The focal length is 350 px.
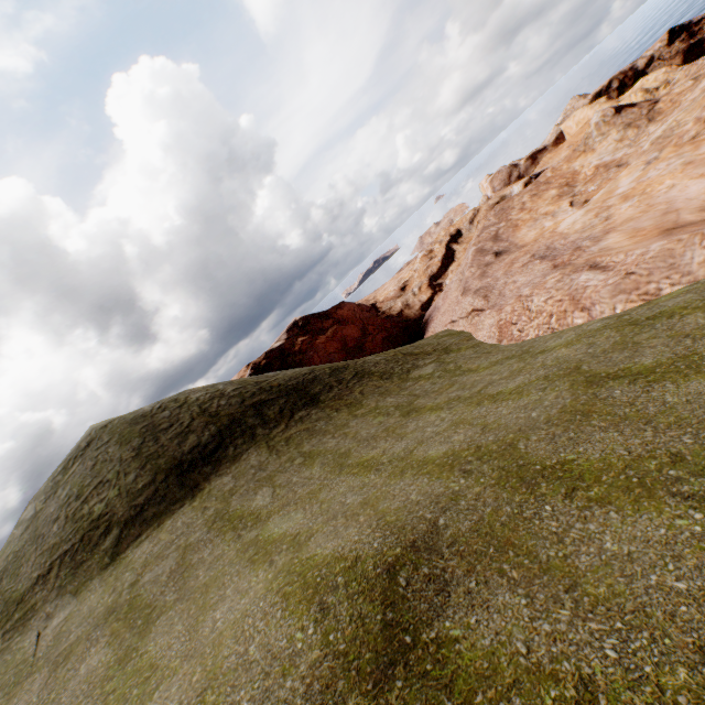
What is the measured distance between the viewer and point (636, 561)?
11.6 feet

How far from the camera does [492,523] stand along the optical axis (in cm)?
490

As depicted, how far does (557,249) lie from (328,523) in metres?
17.4

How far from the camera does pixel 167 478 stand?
1416 cm

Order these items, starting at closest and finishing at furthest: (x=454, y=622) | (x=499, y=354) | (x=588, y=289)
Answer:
(x=454, y=622) → (x=588, y=289) → (x=499, y=354)

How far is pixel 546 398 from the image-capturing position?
743 cm

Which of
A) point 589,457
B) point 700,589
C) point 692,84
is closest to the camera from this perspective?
point 700,589

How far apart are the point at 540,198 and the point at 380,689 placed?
119 feet

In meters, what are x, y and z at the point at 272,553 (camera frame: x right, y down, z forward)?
(-1.71, 4.30, 7.54)

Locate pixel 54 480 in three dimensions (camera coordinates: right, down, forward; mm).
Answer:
(-14185, 6109, 16781)

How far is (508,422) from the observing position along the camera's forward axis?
24.2ft

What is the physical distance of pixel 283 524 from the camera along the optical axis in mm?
8781

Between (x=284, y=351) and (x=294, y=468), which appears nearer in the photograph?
(x=294, y=468)

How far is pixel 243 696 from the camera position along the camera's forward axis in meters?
3.91

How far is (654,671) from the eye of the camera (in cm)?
262

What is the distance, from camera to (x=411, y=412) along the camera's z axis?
12.1m

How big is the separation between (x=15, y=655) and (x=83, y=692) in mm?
5464

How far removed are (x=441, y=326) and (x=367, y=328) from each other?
30.1 feet

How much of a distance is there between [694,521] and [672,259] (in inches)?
390

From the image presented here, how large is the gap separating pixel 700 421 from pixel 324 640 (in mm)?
5693

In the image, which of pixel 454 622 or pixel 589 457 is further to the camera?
pixel 589 457

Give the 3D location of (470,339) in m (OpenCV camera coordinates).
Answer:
(6.23, -0.67, 18.55)

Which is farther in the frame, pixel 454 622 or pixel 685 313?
pixel 685 313
